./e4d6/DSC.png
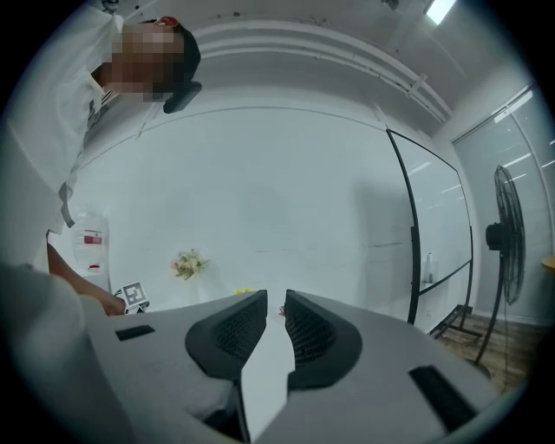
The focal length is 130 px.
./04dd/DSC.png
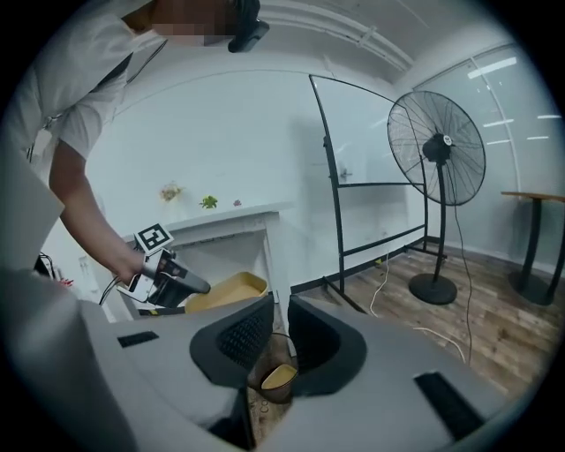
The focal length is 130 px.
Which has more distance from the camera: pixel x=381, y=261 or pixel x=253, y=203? pixel x=381, y=261
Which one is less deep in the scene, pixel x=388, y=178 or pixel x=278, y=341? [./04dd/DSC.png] pixel x=278, y=341
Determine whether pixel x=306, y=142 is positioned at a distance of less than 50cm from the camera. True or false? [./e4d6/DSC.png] false
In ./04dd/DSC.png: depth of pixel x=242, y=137 approximately 89.9cm
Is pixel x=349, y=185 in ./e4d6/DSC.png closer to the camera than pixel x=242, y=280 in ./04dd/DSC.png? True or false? false
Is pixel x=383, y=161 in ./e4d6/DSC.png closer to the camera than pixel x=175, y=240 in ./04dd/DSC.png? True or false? false
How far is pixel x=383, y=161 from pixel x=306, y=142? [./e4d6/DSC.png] approximately 69.2cm
